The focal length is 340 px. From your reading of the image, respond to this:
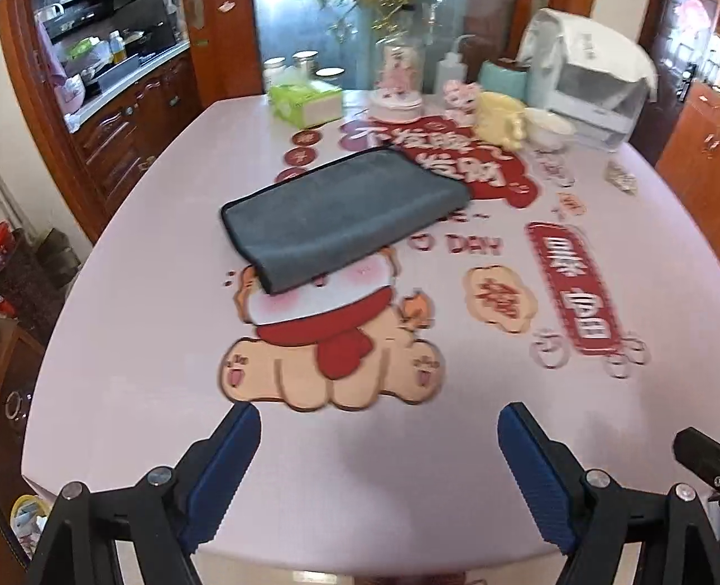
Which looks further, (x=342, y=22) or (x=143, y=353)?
(x=342, y=22)

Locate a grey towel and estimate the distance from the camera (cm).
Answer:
(339, 216), 41.6 cm

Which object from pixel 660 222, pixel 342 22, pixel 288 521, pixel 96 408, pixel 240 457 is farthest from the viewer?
pixel 342 22

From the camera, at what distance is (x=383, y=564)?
0.676ft

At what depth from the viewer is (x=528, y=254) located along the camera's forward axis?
0.401 meters

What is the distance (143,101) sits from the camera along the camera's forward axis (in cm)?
128.7

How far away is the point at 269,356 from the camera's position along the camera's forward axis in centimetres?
31.7

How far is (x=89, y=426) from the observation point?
10.27 inches

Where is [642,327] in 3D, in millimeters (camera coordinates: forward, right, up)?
(334, 367, -39)

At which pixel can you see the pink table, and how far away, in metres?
[154, 384], 0.295 metres

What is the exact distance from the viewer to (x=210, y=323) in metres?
0.339

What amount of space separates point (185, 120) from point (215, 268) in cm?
191.4

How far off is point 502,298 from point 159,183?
0.567 meters

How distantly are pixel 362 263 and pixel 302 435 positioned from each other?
19.9cm

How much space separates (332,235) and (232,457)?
1.050ft

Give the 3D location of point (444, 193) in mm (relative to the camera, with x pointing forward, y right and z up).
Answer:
(430, 109, 130)

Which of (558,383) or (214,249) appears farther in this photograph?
(214,249)

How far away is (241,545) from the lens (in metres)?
0.212

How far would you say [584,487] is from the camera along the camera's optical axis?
0.201 feet

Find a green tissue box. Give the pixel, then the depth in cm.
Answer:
(305, 102), 55.2 cm
